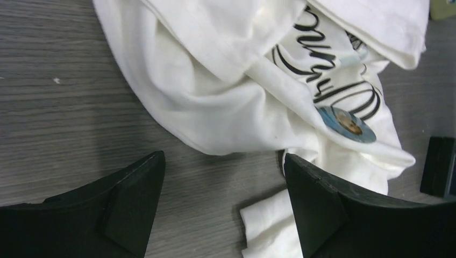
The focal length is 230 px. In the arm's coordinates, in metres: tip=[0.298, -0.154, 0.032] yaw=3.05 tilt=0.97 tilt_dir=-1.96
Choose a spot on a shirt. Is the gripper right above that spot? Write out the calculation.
Shirt: pixel (215, 91)
Going straight down, the gripper lands at: (219, 157)
Gap right in the picture ≈ -0.006 m
Gap up in the picture ≈ 0.042 m
Picture right, in the arm's axes = (cos(yaw), sin(yaw)) = (cos(3.05), sin(3.05)) = (-0.996, 0.091)
Picture up, in the arm's axes = (-sin(yaw), cos(yaw)) = (-0.091, -0.996)
Move = gap right × picture right + gap up × picture up = -0.006 × (-0.996, 0.091) + 0.042 × (-0.091, -0.996) = (0.002, -0.042) m
Target = tip + move = (0.298, -0.154) + (0.002, -0.042) = (0.300, -0.196) m
Distance to move = √(0.002² + (-0.042)²) = 0.042 m
Lined up (within 0.02 m)? 0.042 ≥ 0.02, so no
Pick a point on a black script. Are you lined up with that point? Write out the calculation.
Black script: pixel (328, 80)
Going straight down, the gripper lands at: (219, 157)
Gap right in the picture ≈ 0.088 m
Gap up in the picture ≈ 0.057 m
Picture right, in the arm's axes = (cos(yaw), sin(yaw)) = (cos(3.05), sin(3.05)) = (-0.996, 0.091)
Picture up, in the arm's axes = (-sin(yaw), cos(yaw)) = (-0.091, -0.996)
Move = gap right × picture right + gap up × picture up = 0.088 × (-0.996, 0.091) + 0.057 × (-0.091, -0.996) = (-0.093, -0.049) m
Target = tip + move = (0.298, -0.154) + (-0.093, -0.049) = (0.205, -0.203) m
Distance to move = √((-0.093)² + (-0.049)²) = 0.105 m
Lined up (within 0.02 m)? 0.105 ≥ 0.02, so no
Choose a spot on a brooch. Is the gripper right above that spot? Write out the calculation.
Brooch: pixel (347, 124)
Going straight down, the gripper lands at: (219, 157)
Gap right in the picture ≈ 0.083 m
Gap up in the picture ≈ 0.022 m
Picture right, in the arm's axes = (cos(yaw), sin(yaw)) = (cos(3.05), sin(3.05)) = (-0.996, 0.091)
Picture up, in the arm's axes = (-sin(yaw), cos(yaw)) = (-0.091, -0.996)
Move = gap right × picture right + gap up × picture up = 0.083 × (-0.996, 0.091) + 0.022 × (-0.091, -0.996) = (-0.085, -0.014) m
Target = tip + move = (0.298, -0.154) + (-0.085, -0.014) = (0.213, -0.168) m
Distance to move = √((-0.085)² + (-0.014)²) = 0.086 m
Lined up (within 0.02 m)? 0.086 ≥ 0.02, so no
